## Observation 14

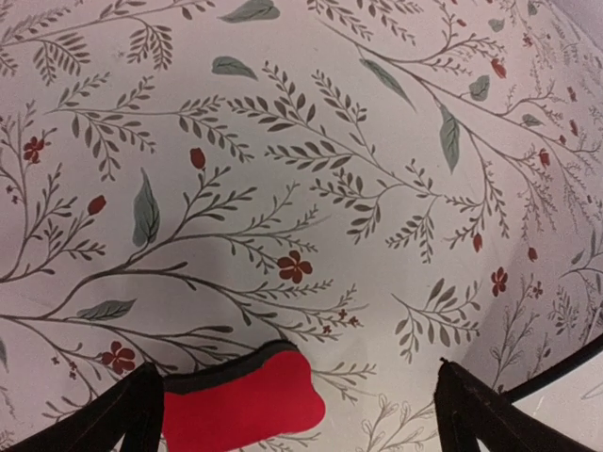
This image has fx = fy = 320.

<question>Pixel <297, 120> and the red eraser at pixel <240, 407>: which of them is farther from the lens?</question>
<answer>pixel <297, 120></answer>
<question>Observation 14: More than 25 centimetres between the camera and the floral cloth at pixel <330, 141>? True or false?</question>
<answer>false</answer>
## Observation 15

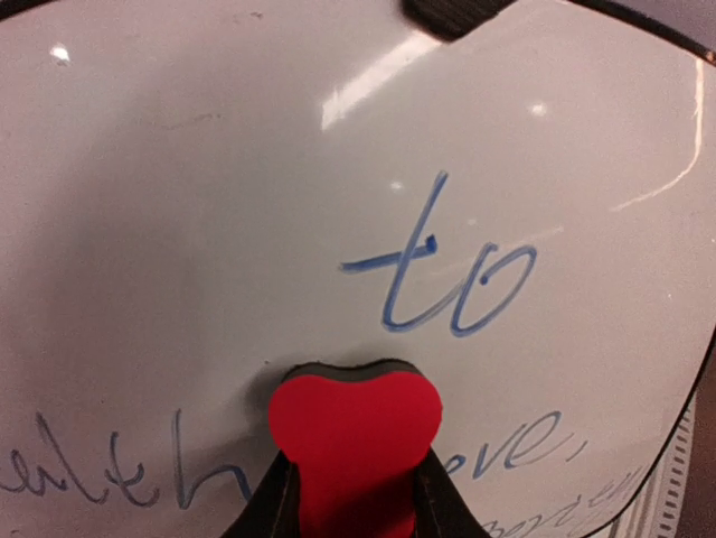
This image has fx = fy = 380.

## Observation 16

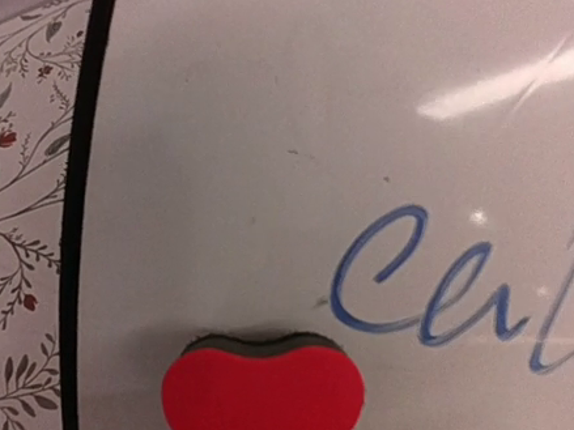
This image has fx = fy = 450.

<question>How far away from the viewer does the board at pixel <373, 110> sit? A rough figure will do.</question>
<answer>8 centimetres</answer>
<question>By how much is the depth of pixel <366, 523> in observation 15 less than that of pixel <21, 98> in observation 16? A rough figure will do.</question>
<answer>21 centimetres</answer>
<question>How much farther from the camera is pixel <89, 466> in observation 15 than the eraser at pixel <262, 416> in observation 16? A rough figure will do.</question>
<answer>2 centimetres</answer>
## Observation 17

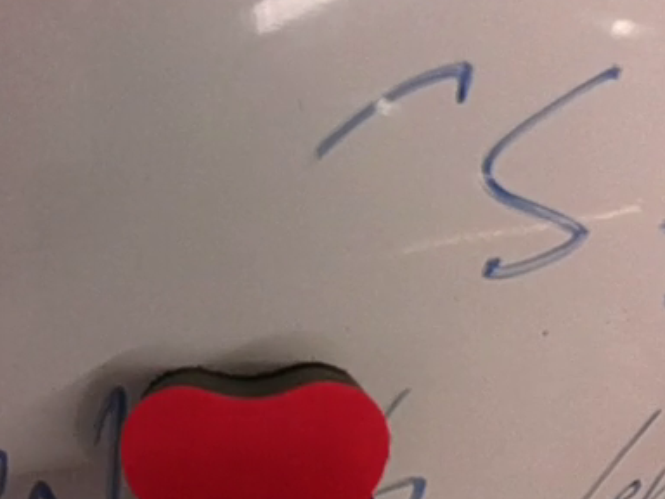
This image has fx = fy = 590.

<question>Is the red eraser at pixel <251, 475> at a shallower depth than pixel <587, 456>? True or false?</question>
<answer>true</answer>
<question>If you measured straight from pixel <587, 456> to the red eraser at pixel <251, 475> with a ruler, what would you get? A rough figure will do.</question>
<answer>9 centimetres</answer>
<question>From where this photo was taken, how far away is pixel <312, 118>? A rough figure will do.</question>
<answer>8 centimetres</answer>
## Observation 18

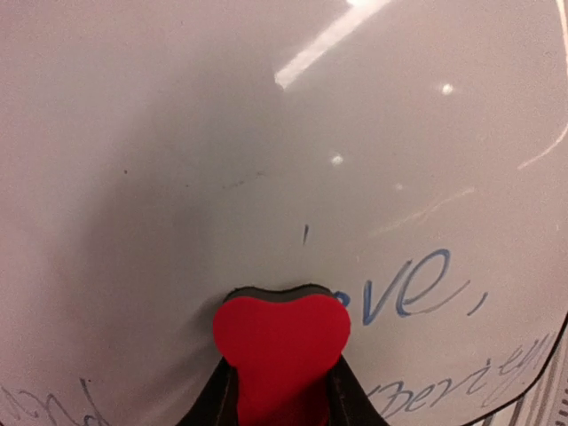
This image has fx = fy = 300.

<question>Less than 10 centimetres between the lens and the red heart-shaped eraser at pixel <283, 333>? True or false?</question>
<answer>true</answer>
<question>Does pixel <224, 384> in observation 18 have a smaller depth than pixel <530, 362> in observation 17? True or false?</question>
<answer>true</answer>
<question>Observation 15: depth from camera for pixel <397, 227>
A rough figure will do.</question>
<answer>9 centimetres</answer>
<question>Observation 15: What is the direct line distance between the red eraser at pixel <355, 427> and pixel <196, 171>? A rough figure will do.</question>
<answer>7 centimetres</answer>
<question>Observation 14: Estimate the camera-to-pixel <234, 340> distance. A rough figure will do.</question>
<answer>13 centimetres</answer>
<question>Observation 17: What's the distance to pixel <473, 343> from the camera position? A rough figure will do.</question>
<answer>10 centimetres</answer>
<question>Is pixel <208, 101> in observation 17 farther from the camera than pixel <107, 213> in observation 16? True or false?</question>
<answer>false</answer>
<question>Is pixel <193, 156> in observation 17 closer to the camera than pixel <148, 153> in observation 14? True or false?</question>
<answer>true</answer>
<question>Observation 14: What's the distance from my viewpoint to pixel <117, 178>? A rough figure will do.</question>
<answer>13 centimetres</answer>
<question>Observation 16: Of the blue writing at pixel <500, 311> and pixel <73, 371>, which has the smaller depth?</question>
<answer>the blue writing at pixel <500, 311></answer>
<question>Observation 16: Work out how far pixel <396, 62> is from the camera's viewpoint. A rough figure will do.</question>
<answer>8 centimetres</answer>
